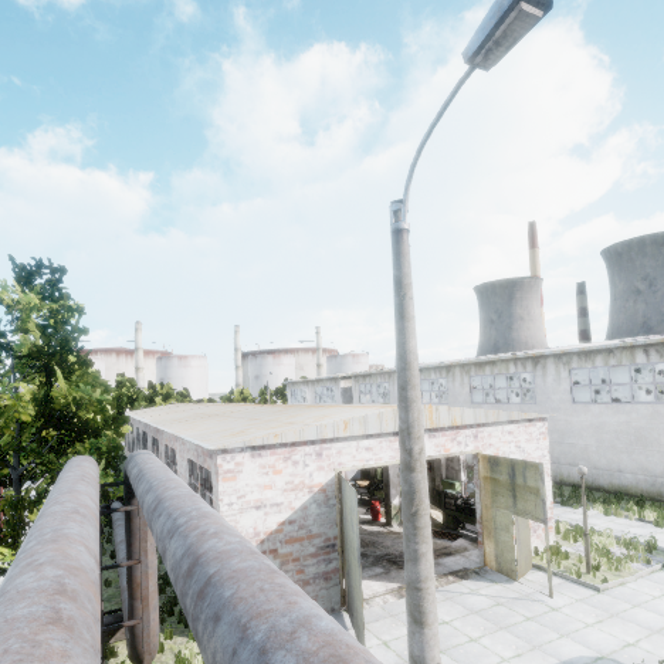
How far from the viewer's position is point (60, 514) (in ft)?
11.9

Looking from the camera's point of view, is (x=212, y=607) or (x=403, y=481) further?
(x=403, y=481)

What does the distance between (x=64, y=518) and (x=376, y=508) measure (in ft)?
62.8

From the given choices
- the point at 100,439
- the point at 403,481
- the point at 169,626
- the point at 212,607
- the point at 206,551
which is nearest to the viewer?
the point at 212,607

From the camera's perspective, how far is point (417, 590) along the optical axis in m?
5.88

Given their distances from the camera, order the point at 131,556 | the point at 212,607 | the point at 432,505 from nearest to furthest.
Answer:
the point at 212,607, the point at 131,556, the point at 432,505

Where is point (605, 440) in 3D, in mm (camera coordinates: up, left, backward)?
(-6156, -14957, -25103)

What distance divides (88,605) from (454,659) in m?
10.7

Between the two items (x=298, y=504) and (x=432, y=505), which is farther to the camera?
(x=432, y=505)

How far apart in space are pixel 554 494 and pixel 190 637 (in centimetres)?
2015

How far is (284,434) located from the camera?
12132mm

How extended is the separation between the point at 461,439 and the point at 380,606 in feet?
19.4

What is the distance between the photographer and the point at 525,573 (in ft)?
46.5

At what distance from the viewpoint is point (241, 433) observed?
529 inches

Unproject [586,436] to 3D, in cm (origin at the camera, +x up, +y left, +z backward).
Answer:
(-614, -1447, -2603)

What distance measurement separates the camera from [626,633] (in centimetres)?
1085

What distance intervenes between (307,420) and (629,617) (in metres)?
10.2

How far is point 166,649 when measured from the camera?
10.6 m

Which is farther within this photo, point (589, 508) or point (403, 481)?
point (589, 508)

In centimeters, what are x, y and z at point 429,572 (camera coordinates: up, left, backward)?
(-329, -131, -592)

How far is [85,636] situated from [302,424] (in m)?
11.5

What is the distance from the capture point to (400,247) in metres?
6.60

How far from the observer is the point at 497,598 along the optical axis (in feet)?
42.4
